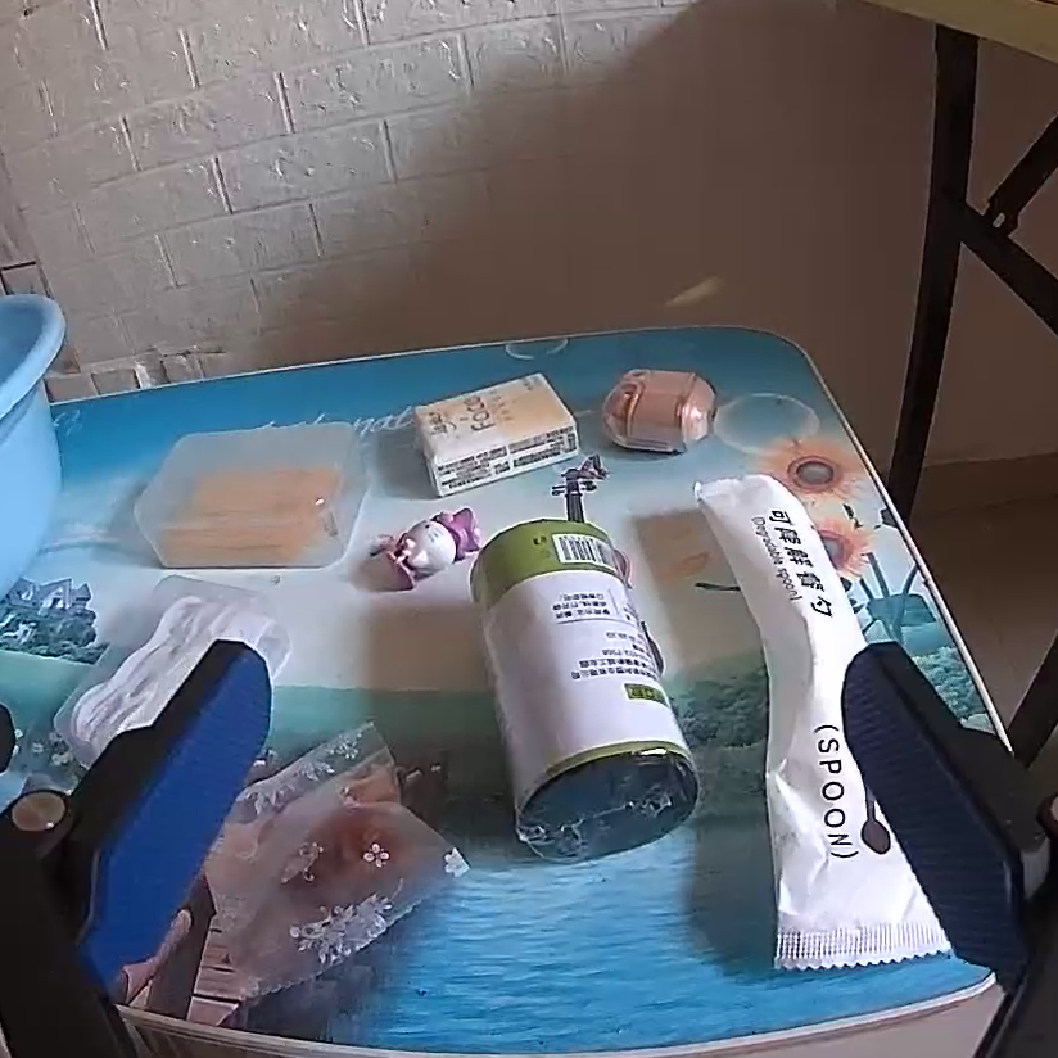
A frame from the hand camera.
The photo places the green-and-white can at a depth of 7 inches.
